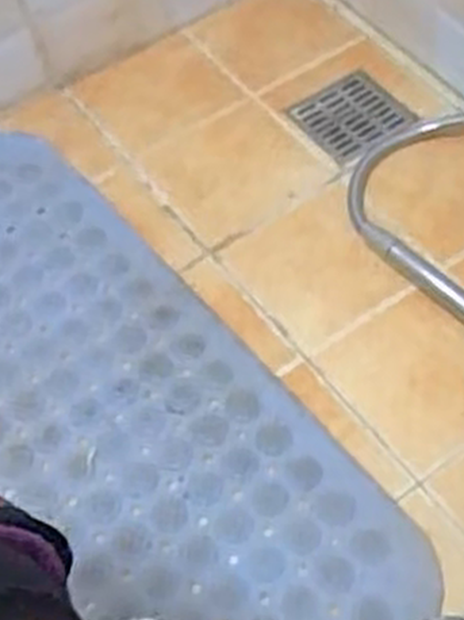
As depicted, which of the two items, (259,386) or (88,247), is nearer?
(259,386)

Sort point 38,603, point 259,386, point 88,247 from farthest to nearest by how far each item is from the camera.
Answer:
1. point 88,247
2. point 259,386
3. point 38,603

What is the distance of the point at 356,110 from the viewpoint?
3.340 ft

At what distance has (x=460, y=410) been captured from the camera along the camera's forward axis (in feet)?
2.620

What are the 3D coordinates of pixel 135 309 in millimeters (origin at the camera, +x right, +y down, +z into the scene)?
(-83, 0, 901)

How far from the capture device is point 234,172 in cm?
98.6

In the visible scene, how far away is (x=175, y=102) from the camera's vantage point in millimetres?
1049

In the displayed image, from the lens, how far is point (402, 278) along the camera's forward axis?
2.895ft

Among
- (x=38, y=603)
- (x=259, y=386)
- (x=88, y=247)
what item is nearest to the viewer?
(x=38, y=603)

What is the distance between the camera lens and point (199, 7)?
110.1 cm

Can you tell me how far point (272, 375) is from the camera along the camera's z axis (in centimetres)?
84.5

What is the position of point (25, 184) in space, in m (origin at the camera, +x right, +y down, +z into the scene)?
(-0.197, -0.120, 0.999)

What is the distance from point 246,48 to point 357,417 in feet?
1.514

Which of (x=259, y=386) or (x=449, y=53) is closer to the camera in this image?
(x=259, y=386)

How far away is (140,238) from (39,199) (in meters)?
0.107

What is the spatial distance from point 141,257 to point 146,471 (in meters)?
0.219

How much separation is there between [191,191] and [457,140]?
264 mm

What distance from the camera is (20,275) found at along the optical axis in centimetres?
95.6

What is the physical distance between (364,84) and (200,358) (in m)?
0.360

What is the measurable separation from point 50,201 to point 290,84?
0.877ft

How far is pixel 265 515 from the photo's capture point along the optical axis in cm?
78.1

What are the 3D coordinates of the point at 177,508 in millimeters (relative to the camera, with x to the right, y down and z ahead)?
(-41, 154, 794)
